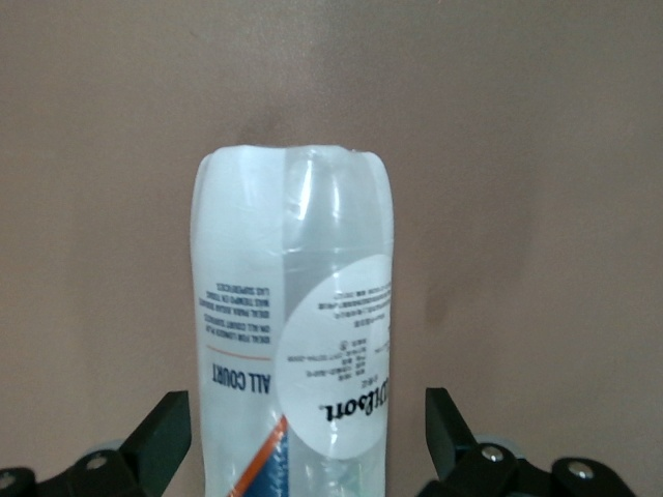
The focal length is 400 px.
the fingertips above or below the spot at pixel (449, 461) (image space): above
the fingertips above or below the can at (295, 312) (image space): below
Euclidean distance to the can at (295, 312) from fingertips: 2 inches
